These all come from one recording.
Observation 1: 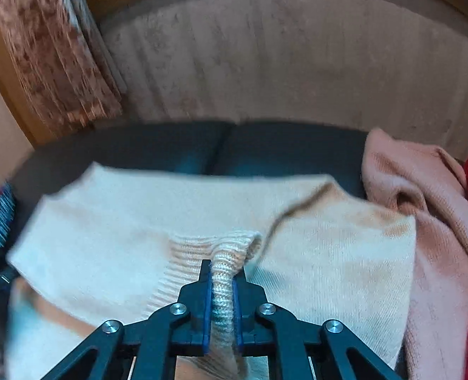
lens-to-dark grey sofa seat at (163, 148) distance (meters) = 0.349
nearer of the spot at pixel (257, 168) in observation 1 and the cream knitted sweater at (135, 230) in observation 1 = cream knitted sweater at (135, 230) in observation 1
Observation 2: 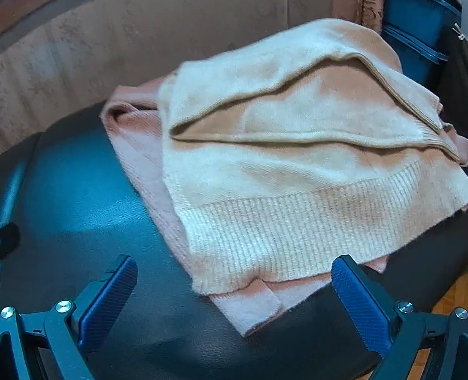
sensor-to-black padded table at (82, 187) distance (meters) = 0.261
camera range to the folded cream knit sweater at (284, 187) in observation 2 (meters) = 0.203
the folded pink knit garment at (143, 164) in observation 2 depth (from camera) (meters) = 0.259
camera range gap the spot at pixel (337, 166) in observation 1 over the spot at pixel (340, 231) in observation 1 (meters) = 0.087
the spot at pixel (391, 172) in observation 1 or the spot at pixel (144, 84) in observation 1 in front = spot at pixel (391, 172) in observation 1
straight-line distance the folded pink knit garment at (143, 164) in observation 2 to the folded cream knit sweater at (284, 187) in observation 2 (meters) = 0.163
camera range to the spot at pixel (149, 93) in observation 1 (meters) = 0.612
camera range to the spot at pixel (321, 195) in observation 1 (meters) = 0.203
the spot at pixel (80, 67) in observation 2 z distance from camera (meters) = 0.497
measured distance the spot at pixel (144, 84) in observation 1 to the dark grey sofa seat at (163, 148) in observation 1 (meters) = 0.393
